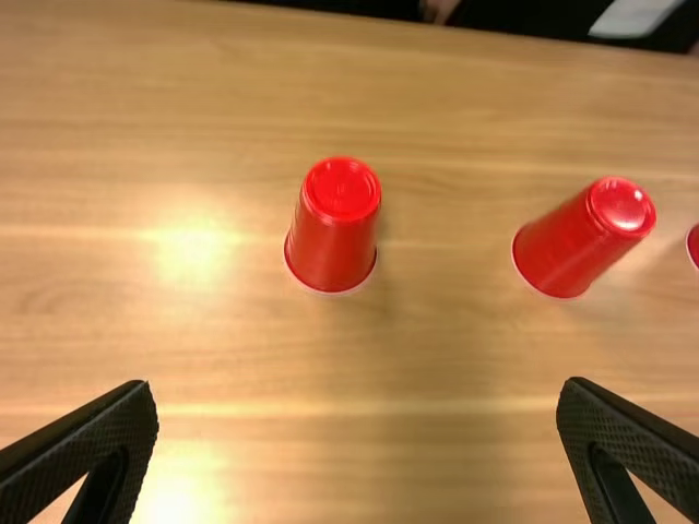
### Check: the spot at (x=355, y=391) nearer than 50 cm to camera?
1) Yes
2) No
1

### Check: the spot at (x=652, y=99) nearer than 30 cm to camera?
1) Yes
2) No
2

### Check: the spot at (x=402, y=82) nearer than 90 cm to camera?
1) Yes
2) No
1

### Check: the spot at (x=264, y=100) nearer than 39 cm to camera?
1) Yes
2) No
2

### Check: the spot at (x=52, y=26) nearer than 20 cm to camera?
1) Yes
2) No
2

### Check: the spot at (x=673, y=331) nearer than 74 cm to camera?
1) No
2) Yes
2

